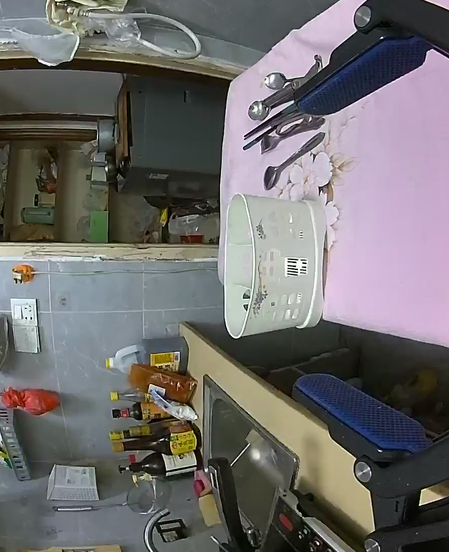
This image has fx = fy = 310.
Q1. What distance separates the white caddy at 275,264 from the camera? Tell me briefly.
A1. The distance from the camera to the white caddy at 275,264 is 38.5 cm.

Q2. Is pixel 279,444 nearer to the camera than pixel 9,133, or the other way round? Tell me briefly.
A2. Between pixel 9,133 and pixel 279,444, the lens is nearest to pixel 279,444.

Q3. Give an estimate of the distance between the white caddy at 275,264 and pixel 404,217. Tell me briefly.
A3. The distance from the white caddy at 275,264 to pixel 404,217 is 16.6 cm.

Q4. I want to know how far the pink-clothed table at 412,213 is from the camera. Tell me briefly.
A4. The pink-clothed table at 412,213 sits 29.3 cm from the camera.

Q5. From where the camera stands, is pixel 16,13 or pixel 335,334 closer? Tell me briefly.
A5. Of pixel 16,13 and pixel 335,334, the camera is closer to pixel 16,13.

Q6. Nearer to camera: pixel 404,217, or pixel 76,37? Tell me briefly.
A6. Between pixel 404,217 and pixel 76,37, the one more in the foreground is pixel 404,217.

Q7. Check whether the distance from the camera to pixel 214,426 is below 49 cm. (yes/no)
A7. no

